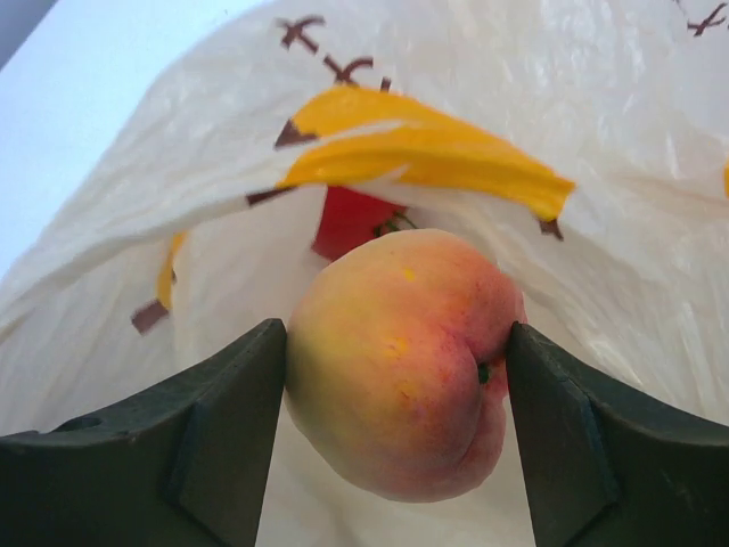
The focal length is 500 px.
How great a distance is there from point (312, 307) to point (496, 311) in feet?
0.16

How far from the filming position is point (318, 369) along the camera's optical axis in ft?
0.41

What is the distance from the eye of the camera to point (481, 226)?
0.885 feet

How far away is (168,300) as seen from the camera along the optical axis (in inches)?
12.79

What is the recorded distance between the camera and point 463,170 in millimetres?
264

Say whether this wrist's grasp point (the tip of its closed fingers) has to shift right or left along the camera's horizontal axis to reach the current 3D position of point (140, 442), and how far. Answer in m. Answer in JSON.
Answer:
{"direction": "left", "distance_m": 0.039}

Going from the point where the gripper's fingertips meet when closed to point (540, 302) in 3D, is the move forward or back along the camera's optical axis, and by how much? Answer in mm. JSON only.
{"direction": "forward", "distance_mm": 114}

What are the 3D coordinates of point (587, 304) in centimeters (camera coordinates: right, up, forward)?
(11.5, -1.6, 24.6)

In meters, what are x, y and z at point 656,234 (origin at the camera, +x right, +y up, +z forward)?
(0.153, 0.021, 0.246)

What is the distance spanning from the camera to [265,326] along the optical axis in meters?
0.14

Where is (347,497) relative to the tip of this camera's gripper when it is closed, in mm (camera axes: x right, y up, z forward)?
(-18, -95, 102)

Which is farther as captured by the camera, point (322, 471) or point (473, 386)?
point (322, 471)

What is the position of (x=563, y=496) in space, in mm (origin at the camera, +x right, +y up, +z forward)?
(39, -43, 93)

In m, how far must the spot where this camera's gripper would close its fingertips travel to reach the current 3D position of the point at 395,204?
0.14

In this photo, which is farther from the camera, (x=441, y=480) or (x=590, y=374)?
(x=441, y=480)

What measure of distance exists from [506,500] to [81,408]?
0.26 m

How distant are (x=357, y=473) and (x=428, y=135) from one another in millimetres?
193

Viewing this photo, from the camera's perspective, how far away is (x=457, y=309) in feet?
0.41

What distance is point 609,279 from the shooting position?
24.4cm

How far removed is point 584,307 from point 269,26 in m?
0.33

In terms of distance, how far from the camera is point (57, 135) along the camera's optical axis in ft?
1.40

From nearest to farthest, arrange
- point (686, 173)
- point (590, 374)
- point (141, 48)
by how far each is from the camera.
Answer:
point (590, 374)
point (686, 173)
point (141, 48)

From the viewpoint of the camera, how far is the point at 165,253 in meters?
0.34

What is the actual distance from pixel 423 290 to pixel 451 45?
0.28 m

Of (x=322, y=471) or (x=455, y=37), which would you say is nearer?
(x=322, y=471)

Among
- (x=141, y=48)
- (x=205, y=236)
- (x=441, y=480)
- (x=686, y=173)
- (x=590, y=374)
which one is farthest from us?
(x=141, y=48)

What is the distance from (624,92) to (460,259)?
0.23 m
